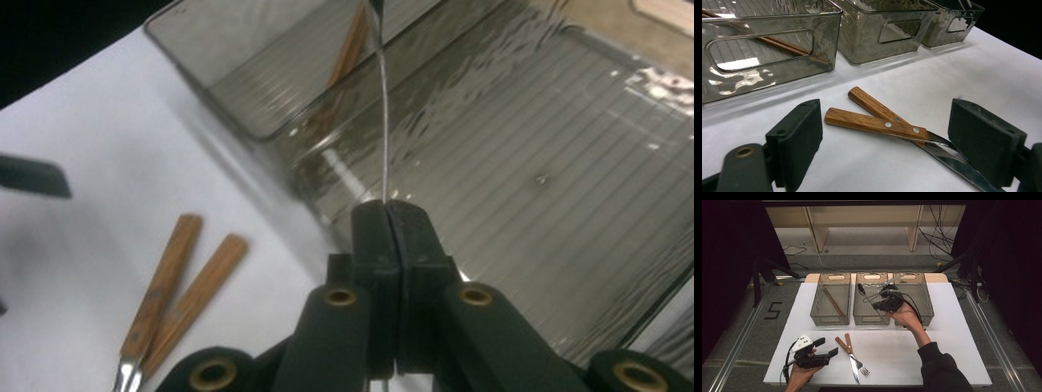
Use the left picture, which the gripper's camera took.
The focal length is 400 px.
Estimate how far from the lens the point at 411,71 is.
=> Approx. 24.0 cm.
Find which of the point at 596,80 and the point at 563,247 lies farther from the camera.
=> The point at 596,80.
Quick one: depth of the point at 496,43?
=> Approx. 26.6 cm.
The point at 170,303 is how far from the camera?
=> Approx. 25.7 cm.
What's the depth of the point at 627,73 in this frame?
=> Approx. 28.1 cm.
